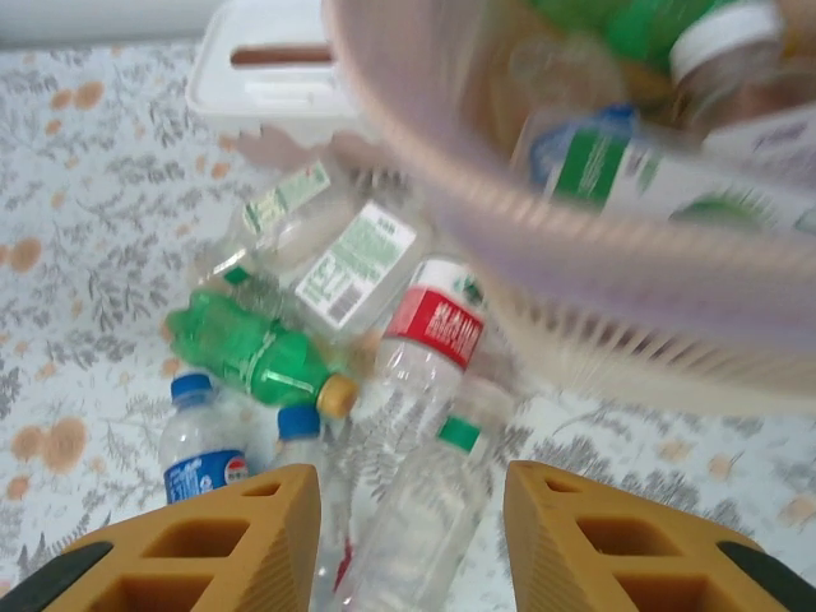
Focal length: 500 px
In reality, the green bottle located at 264,360 is 5.7 cm wide.
Relative to the camera, the green bottle located at 264,360 sits at a depth of 35.8 cm.
